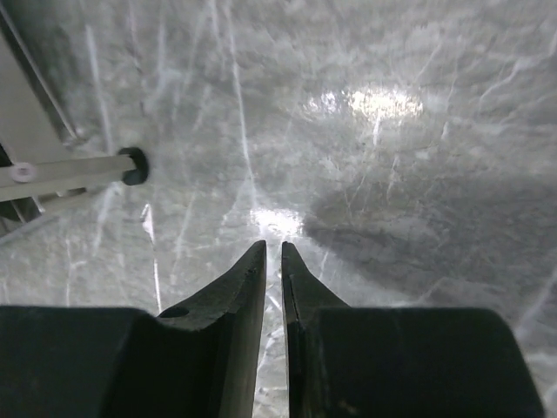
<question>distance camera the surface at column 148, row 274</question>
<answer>I'd estimate 23.4 cm.</answer>
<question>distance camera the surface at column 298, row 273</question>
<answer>I'd estimate 10.5 cm.</answer>
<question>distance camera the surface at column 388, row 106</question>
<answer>I'd estimate 12.9 cm.</answer>
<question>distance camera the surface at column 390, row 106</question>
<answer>I'd estimate 12.9 cm.</answer>
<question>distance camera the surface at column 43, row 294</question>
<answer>I'd estimate 33.2 cm.</answer>
